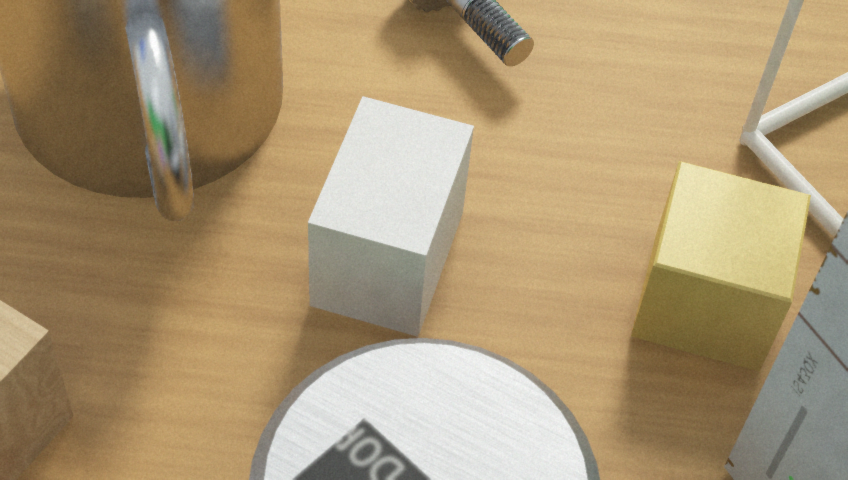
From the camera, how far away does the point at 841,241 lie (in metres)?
0.307

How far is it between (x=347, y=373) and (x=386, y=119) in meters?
0.078

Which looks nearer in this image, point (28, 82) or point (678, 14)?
point (28, 82)

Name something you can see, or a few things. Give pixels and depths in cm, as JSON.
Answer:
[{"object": "mug", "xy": [98, 97], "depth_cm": 40.2}]

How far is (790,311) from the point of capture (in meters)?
0.428

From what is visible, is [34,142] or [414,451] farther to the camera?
[34,142]

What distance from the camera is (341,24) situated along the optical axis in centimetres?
48.3

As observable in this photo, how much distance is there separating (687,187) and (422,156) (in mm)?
73

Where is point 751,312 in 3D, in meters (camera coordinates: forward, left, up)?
(0.394, -0.087, -0.019)

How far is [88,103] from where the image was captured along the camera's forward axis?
405 mm

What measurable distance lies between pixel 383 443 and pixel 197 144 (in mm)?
234

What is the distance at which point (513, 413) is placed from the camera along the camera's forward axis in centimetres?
36.4

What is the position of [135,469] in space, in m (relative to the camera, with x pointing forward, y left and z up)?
(0.388, 0.075, -0.060)

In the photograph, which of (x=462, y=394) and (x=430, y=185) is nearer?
(x=462, y=394)

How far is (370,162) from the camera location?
15.74 inches

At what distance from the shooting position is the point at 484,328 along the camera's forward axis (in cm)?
41.9

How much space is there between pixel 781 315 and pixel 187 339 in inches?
6.35

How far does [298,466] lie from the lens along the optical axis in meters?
0.353
